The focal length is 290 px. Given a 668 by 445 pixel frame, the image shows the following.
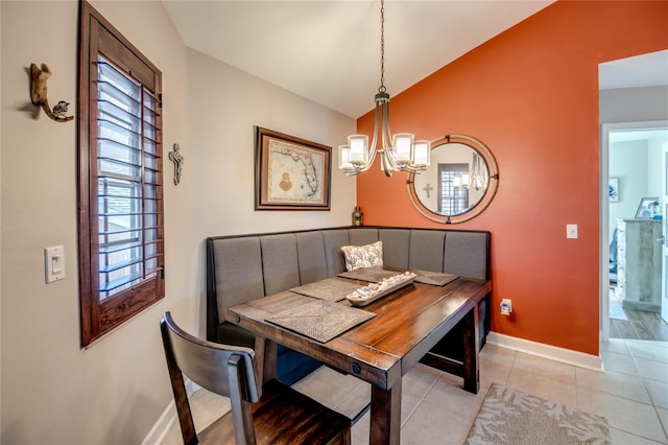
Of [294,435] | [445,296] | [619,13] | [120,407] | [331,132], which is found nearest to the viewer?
[294,435]

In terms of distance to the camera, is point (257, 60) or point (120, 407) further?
point (257, 60)

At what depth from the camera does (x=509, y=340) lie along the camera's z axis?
279 centimetres

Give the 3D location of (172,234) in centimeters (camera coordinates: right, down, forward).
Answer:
(-103, 8, 189)

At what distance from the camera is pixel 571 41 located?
2447 mm

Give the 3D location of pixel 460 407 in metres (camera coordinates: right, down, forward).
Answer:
(0.85, 1.24, 1.97)

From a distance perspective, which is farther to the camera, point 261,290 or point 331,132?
point 331,132

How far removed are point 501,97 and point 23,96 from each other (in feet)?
10.7

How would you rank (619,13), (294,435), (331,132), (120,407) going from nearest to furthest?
(294,435), (120,407), (619,13), (331,132)

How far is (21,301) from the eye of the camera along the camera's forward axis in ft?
2.89

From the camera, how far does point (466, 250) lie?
288 centimetres

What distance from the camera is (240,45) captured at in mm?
2209

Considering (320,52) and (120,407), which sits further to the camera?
(320,52)

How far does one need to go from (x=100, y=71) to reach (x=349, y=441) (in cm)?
186

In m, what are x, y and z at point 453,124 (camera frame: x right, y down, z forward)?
(1.24, -1.02, 3.06)

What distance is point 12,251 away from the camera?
0.85m

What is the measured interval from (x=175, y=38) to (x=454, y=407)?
308 cm

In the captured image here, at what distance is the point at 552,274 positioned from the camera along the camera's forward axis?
2574mm

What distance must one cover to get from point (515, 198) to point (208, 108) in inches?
109

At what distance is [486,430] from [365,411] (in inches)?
28.4

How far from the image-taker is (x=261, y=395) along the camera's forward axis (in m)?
1.32

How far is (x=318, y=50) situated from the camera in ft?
8.12

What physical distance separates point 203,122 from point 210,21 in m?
0.66
